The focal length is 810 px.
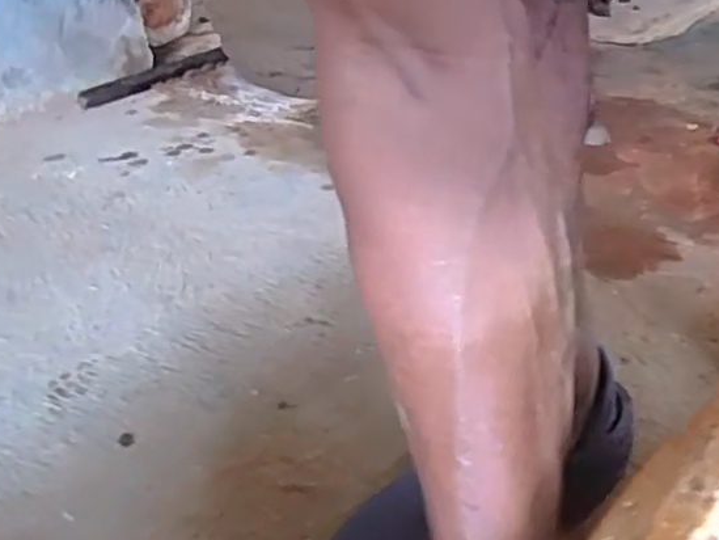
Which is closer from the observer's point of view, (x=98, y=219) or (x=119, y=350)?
(x=119, y=350)

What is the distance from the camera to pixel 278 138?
1.194 metres

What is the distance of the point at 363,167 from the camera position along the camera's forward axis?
29.0 cm

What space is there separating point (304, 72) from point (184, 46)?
0.416m

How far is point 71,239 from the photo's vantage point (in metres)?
0.987

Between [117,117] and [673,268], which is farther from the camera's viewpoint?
[117,117]

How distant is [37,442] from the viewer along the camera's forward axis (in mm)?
692

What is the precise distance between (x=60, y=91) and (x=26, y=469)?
2.910 ft

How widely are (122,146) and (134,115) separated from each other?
151 mm

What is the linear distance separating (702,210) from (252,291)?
1.605 ft

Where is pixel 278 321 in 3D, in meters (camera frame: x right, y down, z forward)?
(-0.071, 0.045, 0.781)

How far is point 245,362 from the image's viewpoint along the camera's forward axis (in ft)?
2.425

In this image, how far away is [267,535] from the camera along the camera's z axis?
1.880 ft

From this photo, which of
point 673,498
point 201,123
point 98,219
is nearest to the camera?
point 673,498

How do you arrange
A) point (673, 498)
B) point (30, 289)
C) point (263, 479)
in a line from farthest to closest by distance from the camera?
1. point (30, 289)
2. point (263, 479)
3. point (673, 498)

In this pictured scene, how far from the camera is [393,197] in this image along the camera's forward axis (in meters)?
0.287

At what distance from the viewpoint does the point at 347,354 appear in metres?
0.730

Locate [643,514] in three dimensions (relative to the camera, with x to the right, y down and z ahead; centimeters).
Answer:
(6.7, 5.7, 19.0)

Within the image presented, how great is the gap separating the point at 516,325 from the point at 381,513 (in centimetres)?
25.4

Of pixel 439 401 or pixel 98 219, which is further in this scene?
pixel 98 219

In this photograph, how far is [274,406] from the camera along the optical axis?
68.4 cm

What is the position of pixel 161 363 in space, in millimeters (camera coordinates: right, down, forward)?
(-170, 78, 762)

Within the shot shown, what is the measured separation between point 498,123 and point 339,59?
6.1 centimetres
